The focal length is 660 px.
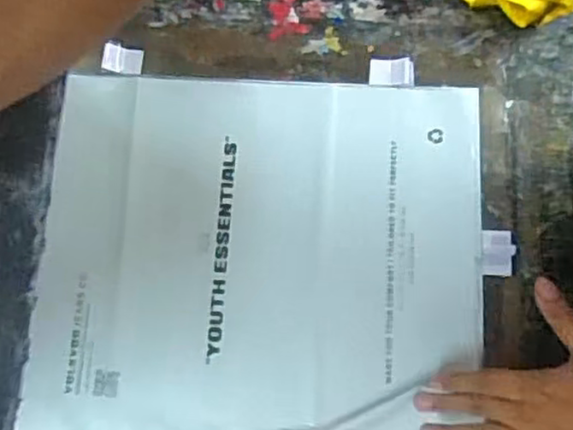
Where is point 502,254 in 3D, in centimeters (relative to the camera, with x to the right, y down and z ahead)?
(19.5, 3.5, 60.4)

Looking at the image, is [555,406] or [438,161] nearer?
[555,406]

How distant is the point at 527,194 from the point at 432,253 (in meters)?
0.106

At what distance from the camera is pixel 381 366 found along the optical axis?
0.595 metres

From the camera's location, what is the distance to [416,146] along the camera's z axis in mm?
623

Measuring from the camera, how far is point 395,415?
0.585m

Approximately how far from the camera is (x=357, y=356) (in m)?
0.597

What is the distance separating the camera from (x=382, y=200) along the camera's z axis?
2.030 feet

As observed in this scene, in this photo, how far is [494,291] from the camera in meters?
0.605

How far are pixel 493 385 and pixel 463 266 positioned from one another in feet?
0.371

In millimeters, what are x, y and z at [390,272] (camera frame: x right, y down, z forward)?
(95, 51, 611)

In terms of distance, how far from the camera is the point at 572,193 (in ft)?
2.023

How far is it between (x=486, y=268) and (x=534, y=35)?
23.2cm

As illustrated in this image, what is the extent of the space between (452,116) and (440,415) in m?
0.269

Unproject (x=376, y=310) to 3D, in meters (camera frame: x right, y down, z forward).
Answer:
(0.082, 0.085, 0.606)

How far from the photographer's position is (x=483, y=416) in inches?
21.31

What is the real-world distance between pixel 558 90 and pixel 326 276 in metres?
0.289

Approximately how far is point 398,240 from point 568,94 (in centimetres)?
22.1

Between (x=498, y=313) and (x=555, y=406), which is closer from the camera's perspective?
(x=555, y=406)

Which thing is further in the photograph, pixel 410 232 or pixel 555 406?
pixel 410 232

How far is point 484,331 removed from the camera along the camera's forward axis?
595 mm
